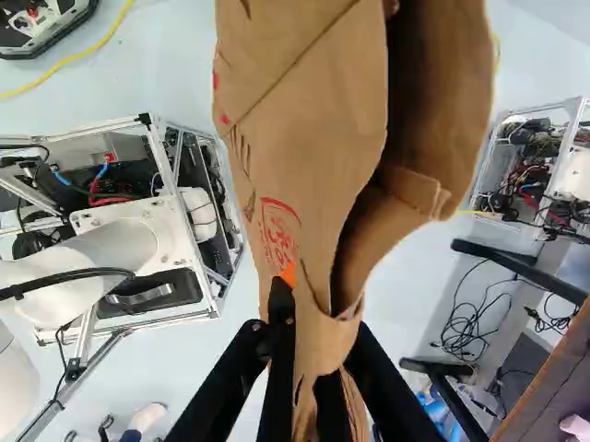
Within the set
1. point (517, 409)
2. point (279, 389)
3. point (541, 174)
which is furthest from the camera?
point (541, 174)

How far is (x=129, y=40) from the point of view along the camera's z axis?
84.6cm

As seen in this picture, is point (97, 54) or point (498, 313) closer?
point (97, 54)

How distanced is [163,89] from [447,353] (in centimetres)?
224.1

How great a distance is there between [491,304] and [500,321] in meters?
0.185

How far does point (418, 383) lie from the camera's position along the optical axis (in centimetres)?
157.9

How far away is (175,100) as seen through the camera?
0.926 metres

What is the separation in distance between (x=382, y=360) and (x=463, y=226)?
1423mm

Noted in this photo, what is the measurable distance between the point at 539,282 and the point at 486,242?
0.343 m

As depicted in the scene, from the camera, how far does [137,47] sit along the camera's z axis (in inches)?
33.69

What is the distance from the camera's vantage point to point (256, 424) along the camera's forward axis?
1.554 metres

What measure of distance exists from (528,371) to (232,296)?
180.4 centimetres

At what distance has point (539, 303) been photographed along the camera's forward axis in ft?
4.209

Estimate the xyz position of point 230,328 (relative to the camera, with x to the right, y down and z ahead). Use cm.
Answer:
(-44.0, 60.2, 133.7)

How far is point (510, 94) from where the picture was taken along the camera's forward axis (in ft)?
3.318

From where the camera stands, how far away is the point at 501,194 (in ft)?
3.294

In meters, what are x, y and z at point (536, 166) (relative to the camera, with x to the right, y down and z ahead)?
(1.022, -0.279, 0.940)

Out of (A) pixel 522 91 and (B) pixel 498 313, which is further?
(B) pixel 498 313

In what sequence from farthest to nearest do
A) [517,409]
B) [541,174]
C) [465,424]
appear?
[465,424] > [541,174] > [517,409]

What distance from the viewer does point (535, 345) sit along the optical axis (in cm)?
127.0

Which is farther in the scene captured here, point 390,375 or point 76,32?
point 76,32

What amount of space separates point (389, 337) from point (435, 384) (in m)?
0.398

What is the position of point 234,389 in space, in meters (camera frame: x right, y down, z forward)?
(-0.031, 0.073, 0.099)
